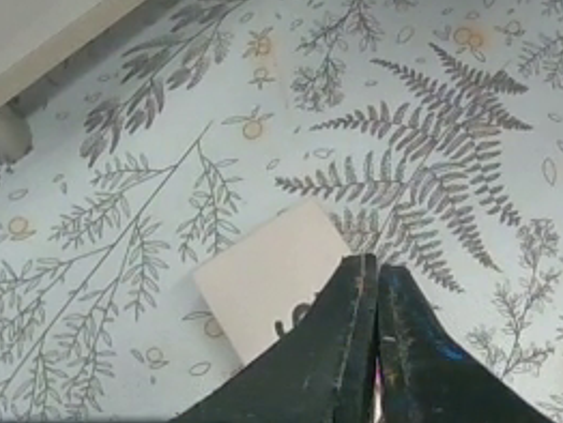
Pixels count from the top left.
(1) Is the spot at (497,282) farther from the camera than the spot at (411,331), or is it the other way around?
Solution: The spot at (497,282)
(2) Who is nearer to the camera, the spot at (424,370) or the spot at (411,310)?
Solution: The spot at (424,370)
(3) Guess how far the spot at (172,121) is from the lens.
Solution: 15.0in
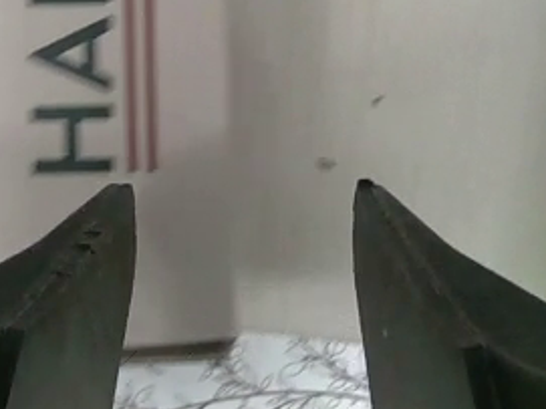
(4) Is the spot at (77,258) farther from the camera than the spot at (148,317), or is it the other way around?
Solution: The spot at (148,317)
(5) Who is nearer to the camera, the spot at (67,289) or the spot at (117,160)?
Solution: The spot at (67,289)
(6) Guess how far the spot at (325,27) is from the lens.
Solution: 7.7in
